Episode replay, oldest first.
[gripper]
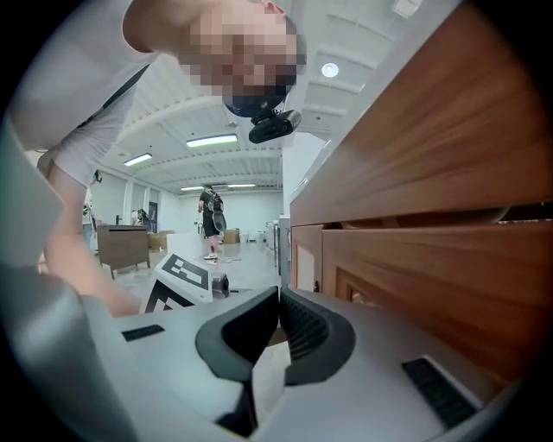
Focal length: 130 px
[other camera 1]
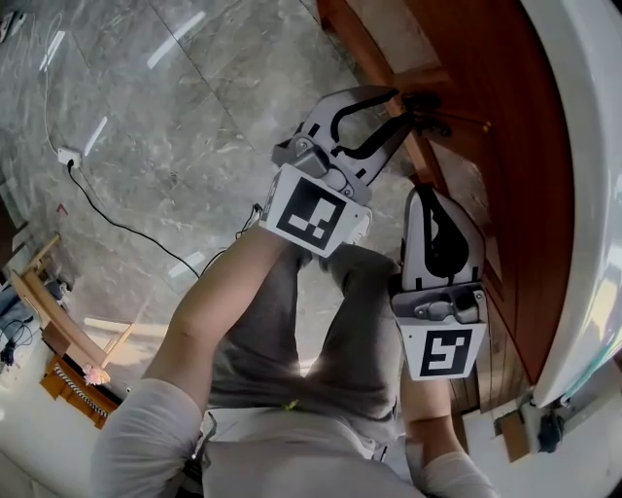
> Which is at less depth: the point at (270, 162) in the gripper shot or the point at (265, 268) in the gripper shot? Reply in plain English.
The point at (265, 268) in the gripper shot is nearer the lens.
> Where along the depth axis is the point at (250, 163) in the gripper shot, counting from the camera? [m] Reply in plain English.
4.36 m or so.
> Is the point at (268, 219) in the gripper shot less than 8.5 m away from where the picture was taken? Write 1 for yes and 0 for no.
1
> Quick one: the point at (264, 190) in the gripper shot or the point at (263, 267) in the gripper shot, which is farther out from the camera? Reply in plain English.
the point at (264, 190) in the gripper shot
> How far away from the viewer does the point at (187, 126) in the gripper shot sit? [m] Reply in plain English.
Approximately 2.21 m.
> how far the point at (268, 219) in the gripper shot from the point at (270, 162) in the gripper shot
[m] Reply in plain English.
~2.56 m
